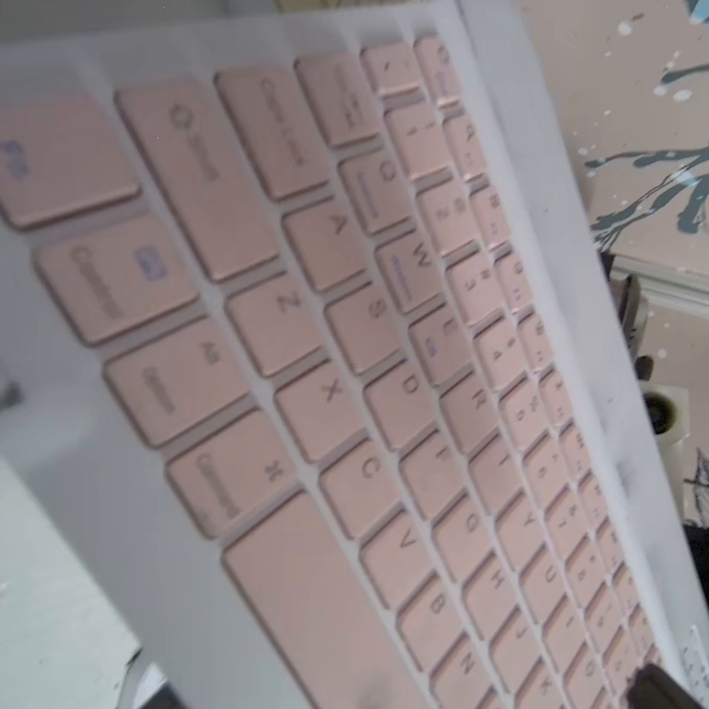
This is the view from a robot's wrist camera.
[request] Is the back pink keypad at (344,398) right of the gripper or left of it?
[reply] Left
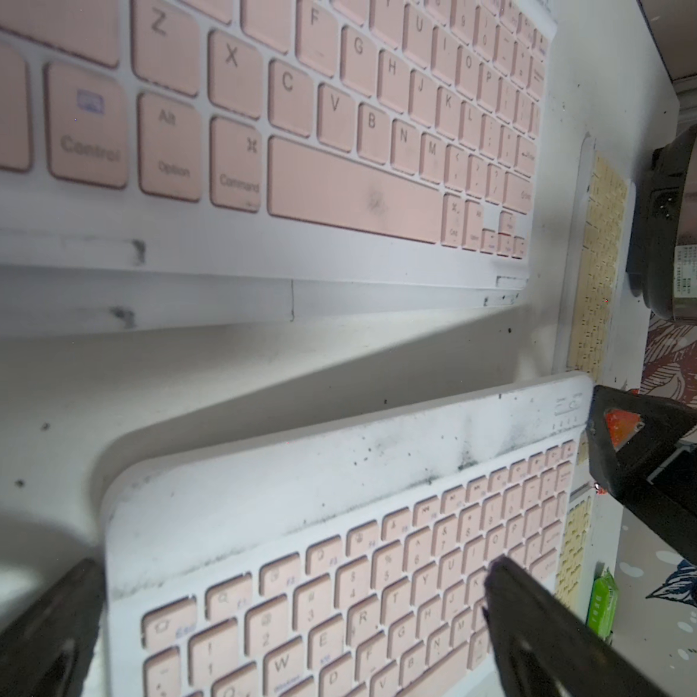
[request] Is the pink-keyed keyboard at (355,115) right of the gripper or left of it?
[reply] Right
